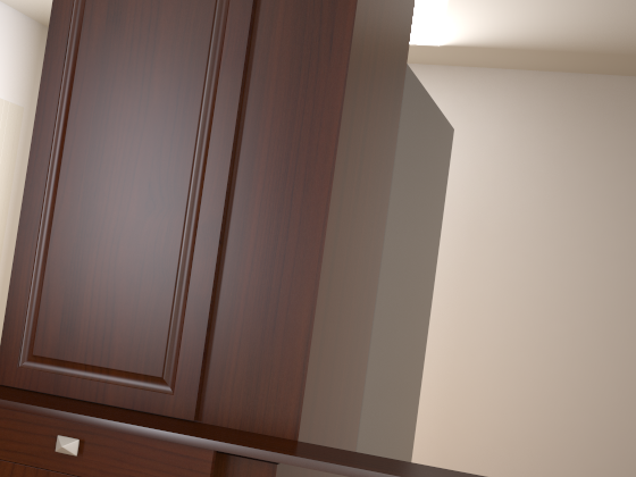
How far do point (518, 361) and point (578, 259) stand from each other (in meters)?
0.61

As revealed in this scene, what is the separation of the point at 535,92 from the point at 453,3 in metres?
1.14

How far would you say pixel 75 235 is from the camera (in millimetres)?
2248

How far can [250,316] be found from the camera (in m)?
2.14

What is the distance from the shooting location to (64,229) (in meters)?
2.26

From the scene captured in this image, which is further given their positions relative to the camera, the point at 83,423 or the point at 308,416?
the point at 308,416

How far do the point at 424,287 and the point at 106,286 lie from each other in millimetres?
1398

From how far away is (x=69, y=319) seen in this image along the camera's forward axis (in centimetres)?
223

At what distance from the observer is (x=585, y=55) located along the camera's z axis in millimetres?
4954

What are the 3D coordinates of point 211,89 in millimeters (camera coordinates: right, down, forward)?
(-234, -329, 2199)

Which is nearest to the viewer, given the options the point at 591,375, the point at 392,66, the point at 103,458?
the point at 103,458

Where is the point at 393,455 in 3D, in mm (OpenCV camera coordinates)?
(235, 681, 3161)

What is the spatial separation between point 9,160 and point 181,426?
3.91 m

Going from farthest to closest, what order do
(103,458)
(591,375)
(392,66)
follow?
(591,375)
(392,66)
(103,458)

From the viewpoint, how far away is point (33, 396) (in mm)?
2171

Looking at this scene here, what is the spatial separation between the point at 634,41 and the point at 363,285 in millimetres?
2698

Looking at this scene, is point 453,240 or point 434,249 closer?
point 434,249

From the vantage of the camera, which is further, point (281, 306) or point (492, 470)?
point (492, 470)

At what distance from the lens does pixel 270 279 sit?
2139mm

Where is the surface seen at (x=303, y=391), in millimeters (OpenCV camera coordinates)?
(-30, 319, 2097)

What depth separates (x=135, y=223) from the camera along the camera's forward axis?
87.0 inches

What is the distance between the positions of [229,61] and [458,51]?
125 inches

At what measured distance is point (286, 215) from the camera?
214cm
